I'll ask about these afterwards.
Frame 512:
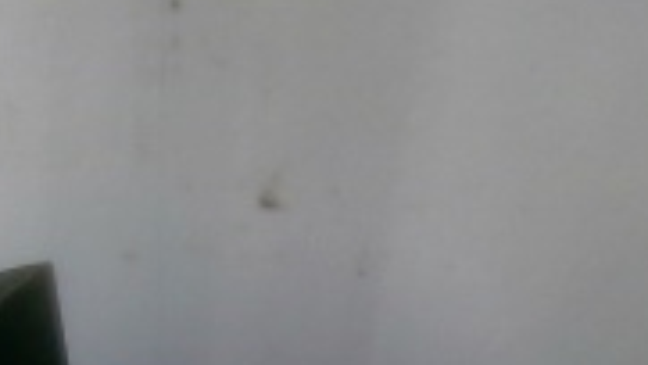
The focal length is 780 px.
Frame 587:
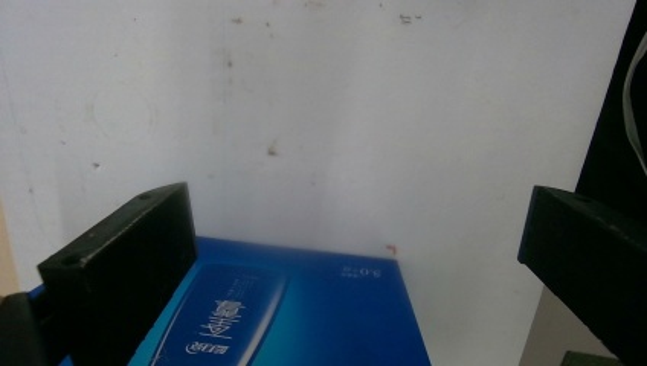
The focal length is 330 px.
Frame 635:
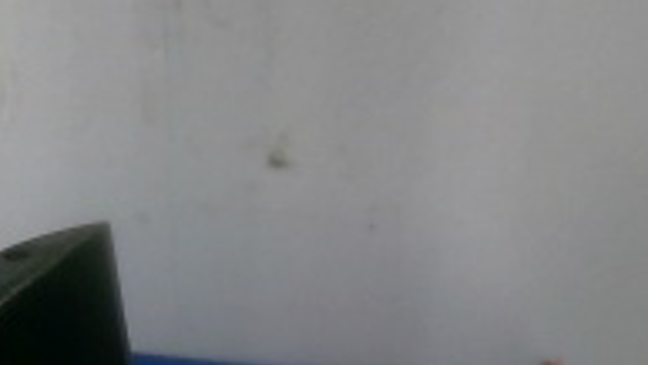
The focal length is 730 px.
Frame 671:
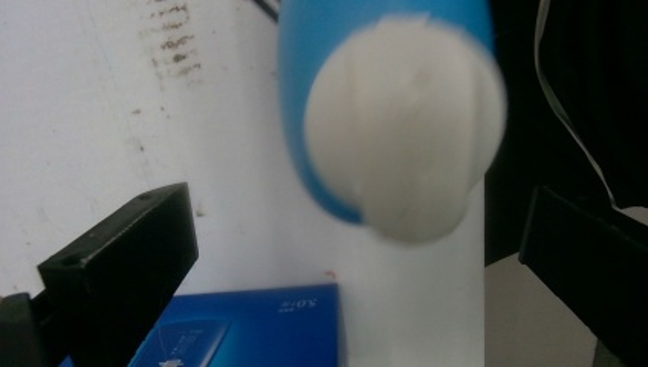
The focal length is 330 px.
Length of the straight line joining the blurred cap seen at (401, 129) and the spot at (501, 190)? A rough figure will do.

40 centimetres

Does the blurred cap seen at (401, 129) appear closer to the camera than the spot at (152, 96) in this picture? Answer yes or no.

yes

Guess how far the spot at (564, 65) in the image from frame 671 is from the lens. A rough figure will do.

32 centimetres

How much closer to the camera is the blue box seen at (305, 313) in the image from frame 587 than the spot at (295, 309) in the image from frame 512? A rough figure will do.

8 centimetres

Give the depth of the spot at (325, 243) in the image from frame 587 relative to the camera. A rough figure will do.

29 centimetres

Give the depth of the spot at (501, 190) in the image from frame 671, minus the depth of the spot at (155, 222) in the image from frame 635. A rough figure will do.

10 centimetres

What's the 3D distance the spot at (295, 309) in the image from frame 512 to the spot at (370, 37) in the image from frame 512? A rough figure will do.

10 centimetres

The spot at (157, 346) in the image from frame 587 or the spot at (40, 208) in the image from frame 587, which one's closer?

the spot at (157, 346) in the image from frame 587

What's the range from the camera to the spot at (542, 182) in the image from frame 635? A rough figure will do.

26 centimetres

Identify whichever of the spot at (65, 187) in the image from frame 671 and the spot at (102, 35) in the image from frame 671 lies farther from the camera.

the spot at (65, 187) in the image from frame 671

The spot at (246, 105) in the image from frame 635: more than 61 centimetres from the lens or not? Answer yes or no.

no

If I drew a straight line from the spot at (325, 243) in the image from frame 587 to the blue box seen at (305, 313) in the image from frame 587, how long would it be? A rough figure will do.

9 centimetres

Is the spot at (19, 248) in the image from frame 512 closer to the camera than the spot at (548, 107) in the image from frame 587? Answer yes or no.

no

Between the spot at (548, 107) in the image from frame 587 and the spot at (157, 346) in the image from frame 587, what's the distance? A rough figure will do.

31 centimetres

